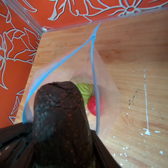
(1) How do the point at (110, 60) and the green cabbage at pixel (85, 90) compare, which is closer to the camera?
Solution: the green cabbage at pixel (85, 90)
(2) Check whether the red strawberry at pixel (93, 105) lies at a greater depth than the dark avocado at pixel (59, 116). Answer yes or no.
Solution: yes
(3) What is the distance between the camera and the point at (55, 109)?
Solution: 6.0 centimeters
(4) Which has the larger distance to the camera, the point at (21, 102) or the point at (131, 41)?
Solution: the point at (21, 102)
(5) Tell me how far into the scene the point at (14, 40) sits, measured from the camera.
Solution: 45.7 centimeters
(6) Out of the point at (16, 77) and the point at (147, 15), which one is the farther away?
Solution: the point at (16, 77)
